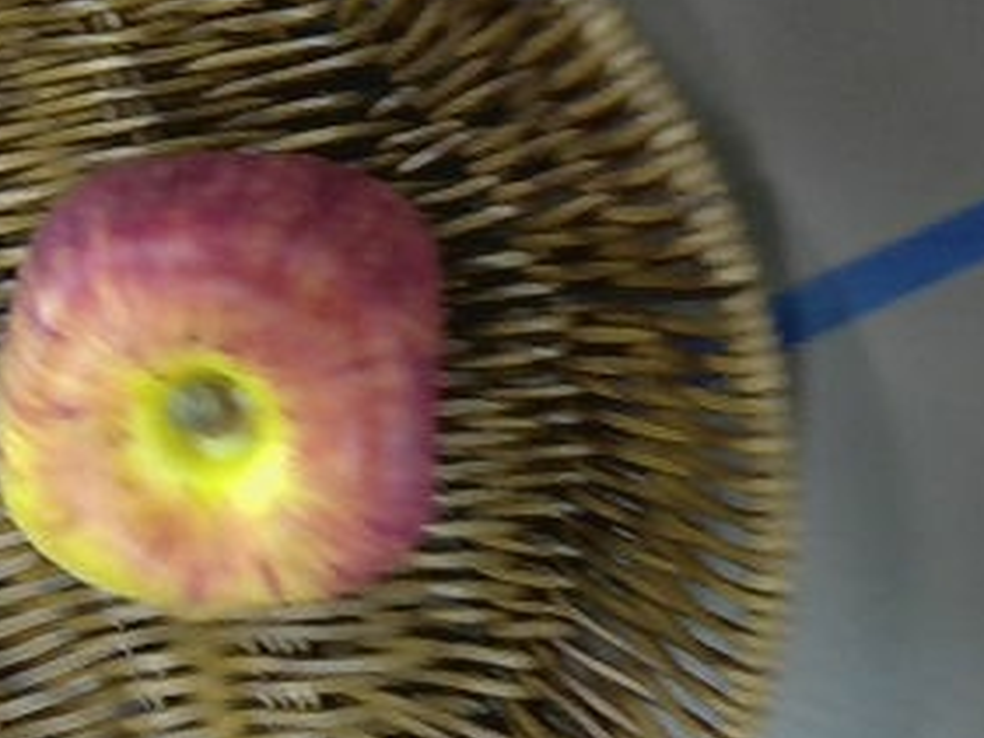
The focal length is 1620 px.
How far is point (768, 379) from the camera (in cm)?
24.4
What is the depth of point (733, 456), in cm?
24.9
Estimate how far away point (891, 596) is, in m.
0.268
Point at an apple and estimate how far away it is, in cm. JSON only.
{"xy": [222, 344], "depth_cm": 20.3}
